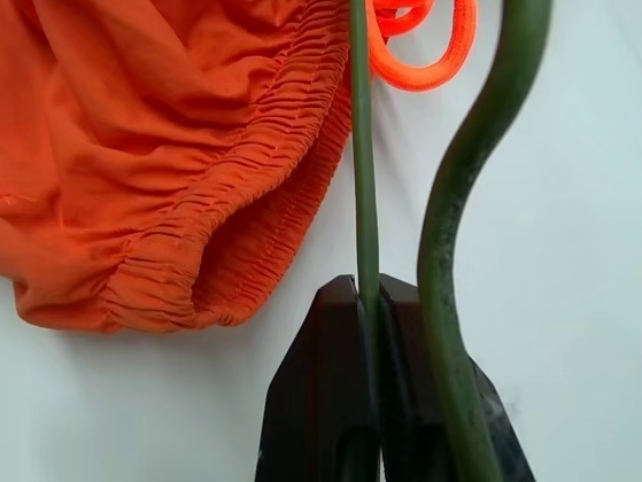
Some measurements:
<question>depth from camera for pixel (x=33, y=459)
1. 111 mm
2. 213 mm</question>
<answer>1. 111 mm</answer>
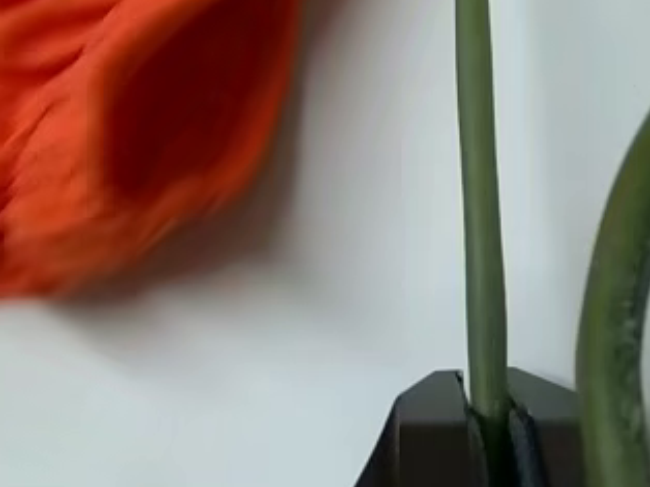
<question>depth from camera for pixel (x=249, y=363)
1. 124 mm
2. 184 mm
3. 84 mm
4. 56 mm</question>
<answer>1. 124 mm</answer>
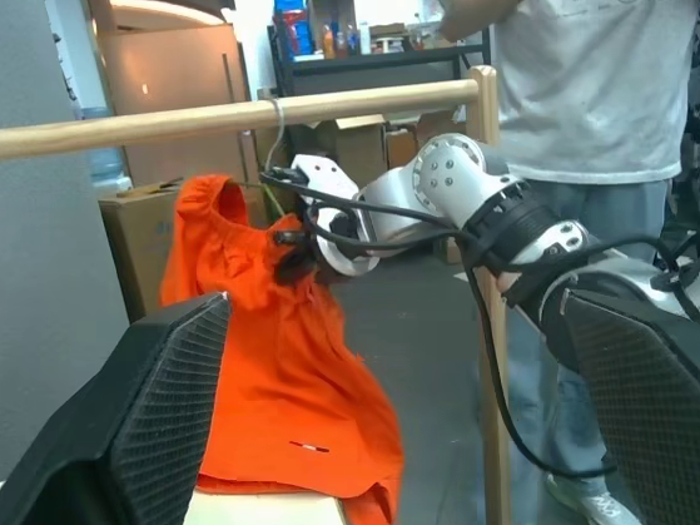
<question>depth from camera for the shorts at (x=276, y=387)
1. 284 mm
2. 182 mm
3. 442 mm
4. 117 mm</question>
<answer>3. 442 mm</answer>
